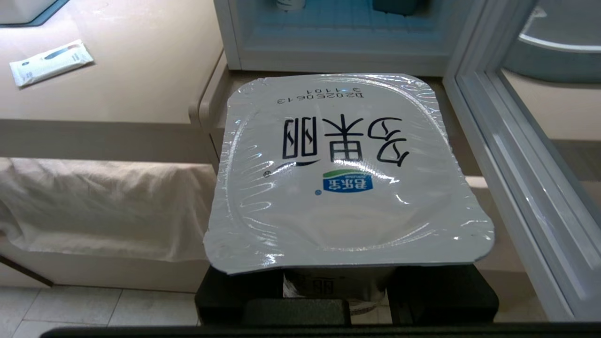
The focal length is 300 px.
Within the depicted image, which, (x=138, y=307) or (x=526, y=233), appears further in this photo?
(x=138, y=307)

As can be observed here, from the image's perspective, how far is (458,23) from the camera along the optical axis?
0.416 meters

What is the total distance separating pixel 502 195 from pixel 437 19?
12.30 inches

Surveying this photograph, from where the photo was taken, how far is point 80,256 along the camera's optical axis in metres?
0.896

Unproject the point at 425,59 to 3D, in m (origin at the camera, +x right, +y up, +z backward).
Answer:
(0.185, 0.169, -0.461)

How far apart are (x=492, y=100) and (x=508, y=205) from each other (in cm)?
12.8

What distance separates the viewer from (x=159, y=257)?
0.846 meters

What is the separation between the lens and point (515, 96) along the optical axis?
35.5 cm

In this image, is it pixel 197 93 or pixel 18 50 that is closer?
pixel 197 93

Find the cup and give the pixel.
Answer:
(347, 173)

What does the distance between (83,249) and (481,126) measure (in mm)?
1004

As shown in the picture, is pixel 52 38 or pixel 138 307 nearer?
pixel 52 38

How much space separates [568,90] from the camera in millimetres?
480

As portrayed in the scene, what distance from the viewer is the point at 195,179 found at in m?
0.754

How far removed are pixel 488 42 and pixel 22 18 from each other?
0.872 metres

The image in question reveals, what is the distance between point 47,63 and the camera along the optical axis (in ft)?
1.776

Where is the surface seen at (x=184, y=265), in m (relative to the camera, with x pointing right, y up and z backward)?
(-0.351, -0.278, -0.908)

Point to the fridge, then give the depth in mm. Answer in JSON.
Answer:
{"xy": [338, 42], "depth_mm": 477}

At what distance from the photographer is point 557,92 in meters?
0.478
